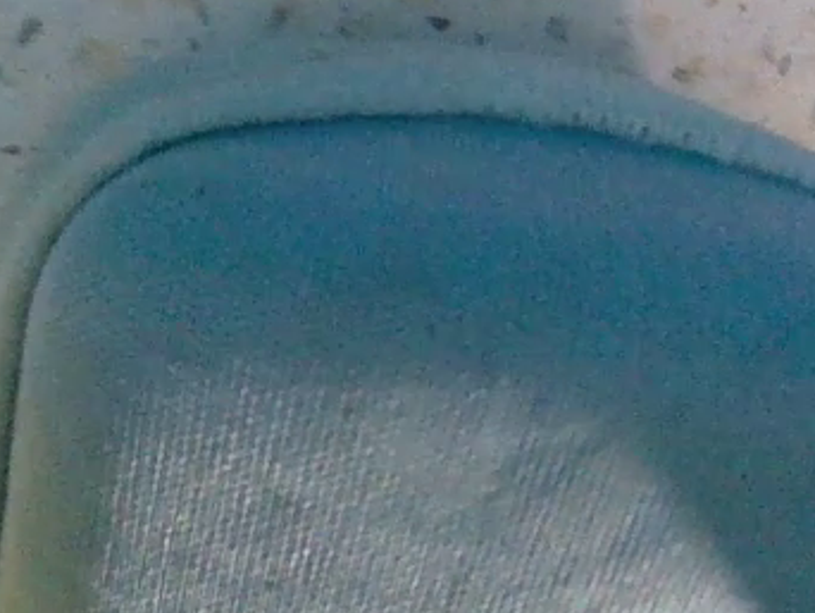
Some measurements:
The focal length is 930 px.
Input: Distance between end-effector fingertips and the grey pouch? No need to be exact. Reply in plain English.
Output: Close to 3cm.
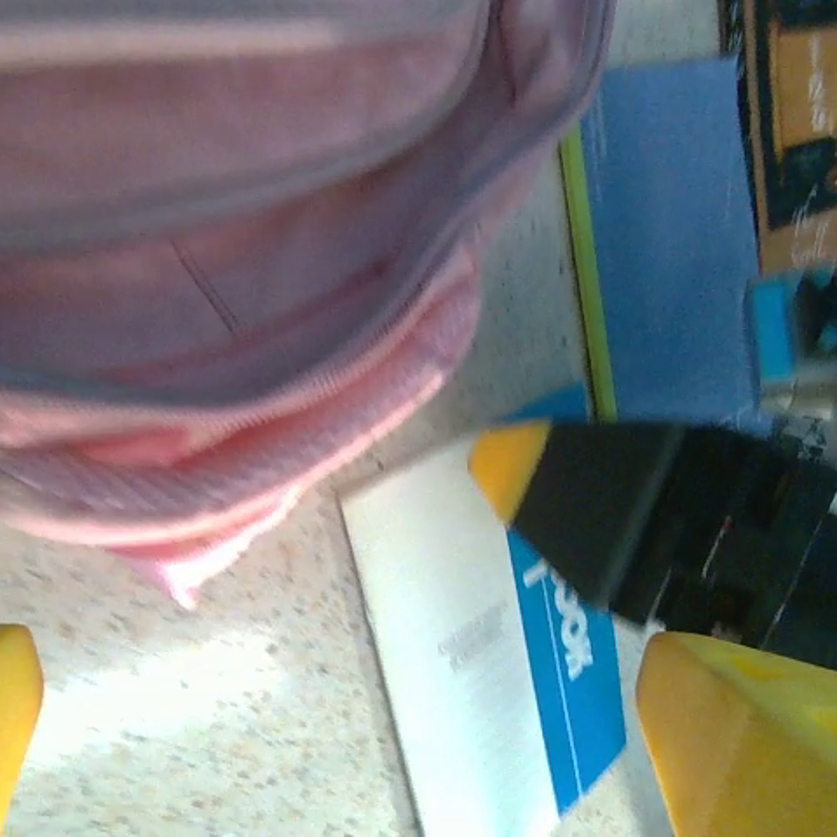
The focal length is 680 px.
Input: Distance between end-effector fingertips and the student bag near x=154, y=227? No need to be exact. Reply in plain English.
Output: Close to 10cm.
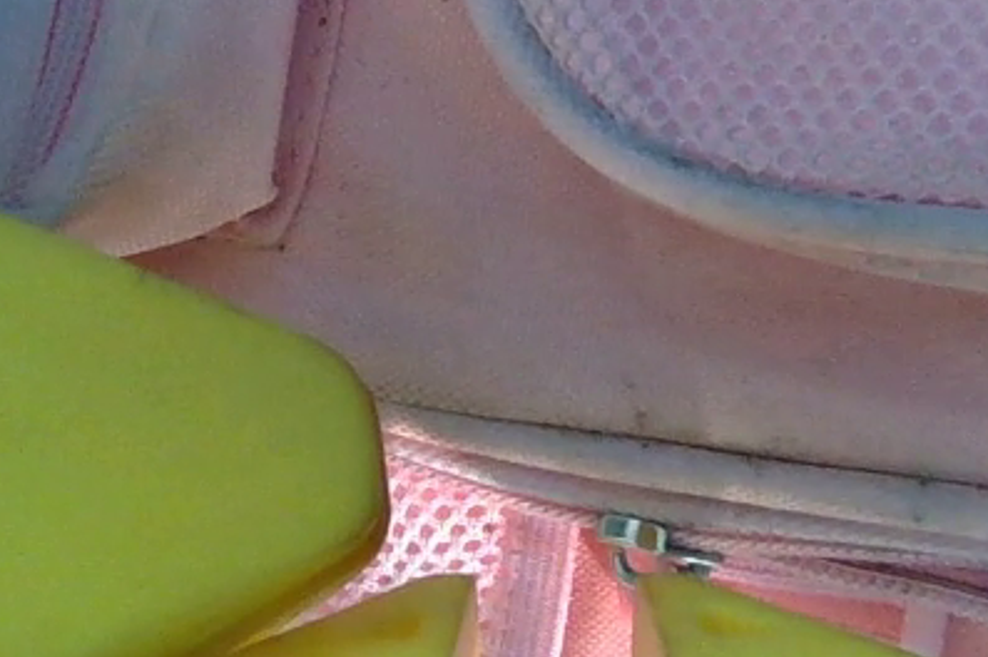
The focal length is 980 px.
Input: Distance between end-effector fingertips and the pink webbing strap near x=543, y=653? No need to be exact. Reply in plain English.
Output: Close to 3cm.
